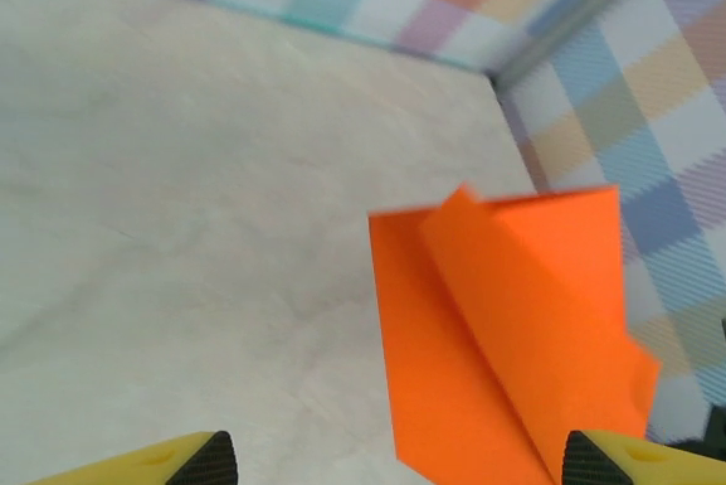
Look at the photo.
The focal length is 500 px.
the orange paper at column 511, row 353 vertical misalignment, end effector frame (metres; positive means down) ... 0.027
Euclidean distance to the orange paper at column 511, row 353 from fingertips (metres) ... 0.085
